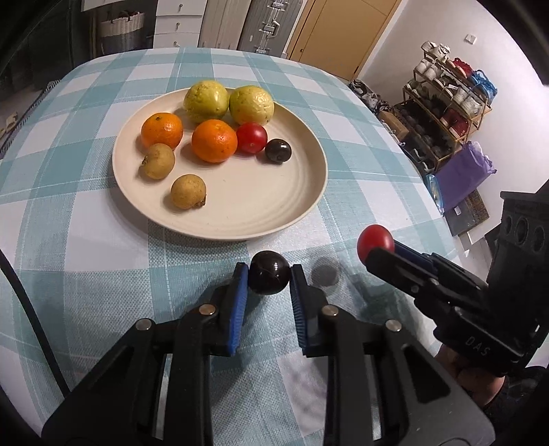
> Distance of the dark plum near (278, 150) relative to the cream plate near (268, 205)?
5.5 cm
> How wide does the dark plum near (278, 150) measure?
2.6 cm
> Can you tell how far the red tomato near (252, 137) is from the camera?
18.4 cm
